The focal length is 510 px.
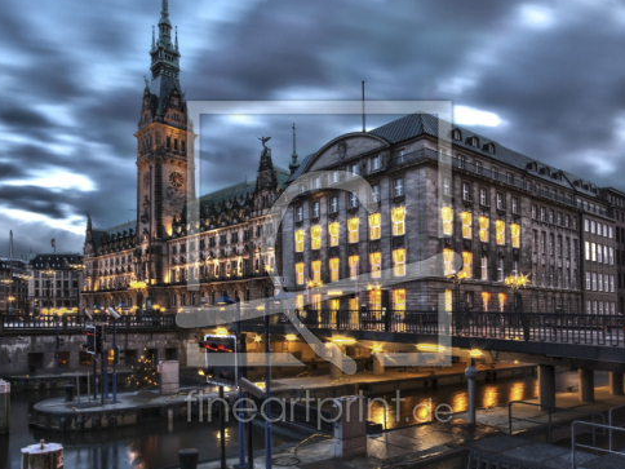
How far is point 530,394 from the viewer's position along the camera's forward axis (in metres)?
34.1

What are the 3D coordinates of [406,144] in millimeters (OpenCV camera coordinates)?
(8646, -8214, 47647)

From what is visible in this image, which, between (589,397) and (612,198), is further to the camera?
(612,198)

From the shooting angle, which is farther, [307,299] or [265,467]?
[307,299]

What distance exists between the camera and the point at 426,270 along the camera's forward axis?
4435 cm

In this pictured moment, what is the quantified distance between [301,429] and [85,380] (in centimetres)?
2075

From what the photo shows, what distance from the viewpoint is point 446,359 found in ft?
123

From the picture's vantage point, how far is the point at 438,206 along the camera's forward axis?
45829 mm

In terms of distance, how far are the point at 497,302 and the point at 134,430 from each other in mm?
39029

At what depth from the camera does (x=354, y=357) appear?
39.7 meters

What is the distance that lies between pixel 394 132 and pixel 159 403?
3499cm

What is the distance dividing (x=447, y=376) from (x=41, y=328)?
31.5m

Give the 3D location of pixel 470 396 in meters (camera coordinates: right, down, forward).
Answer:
(6.20, 6.33, 19.66)

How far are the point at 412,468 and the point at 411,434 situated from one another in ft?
12.5

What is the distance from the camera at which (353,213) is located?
51439 millimetres

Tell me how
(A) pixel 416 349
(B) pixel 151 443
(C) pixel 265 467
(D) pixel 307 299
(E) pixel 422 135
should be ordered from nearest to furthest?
(C) pixel 265 467 < (B) pixel 151 443 < (A) pixel 416 349 < (E) pixel 422 135 < (D) pixel 307 299

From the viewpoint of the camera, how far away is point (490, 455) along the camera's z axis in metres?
16.0

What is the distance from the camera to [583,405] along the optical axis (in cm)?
2568

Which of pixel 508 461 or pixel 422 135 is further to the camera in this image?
pixel 422 135

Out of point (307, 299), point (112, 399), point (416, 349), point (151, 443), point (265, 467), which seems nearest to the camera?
point (265, 467)

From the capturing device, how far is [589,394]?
86.3ft

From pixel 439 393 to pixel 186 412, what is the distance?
1734 cm

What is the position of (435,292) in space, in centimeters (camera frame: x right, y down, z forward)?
(1080, 513, 4448)
